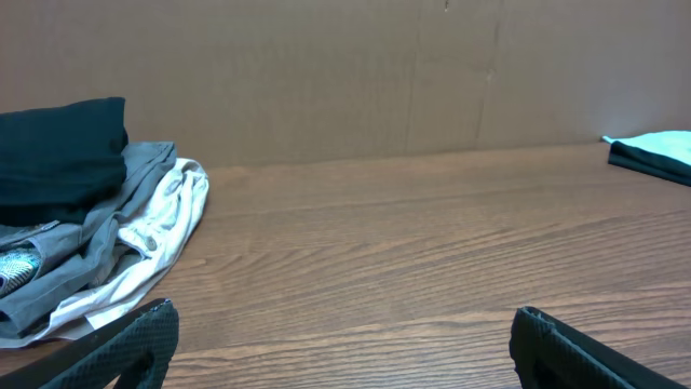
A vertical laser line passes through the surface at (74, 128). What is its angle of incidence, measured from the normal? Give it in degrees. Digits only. 9
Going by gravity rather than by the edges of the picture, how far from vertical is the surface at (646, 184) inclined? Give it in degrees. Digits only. 90
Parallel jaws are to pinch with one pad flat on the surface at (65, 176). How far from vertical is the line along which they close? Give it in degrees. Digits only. 44
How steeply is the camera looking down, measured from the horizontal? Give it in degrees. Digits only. 29
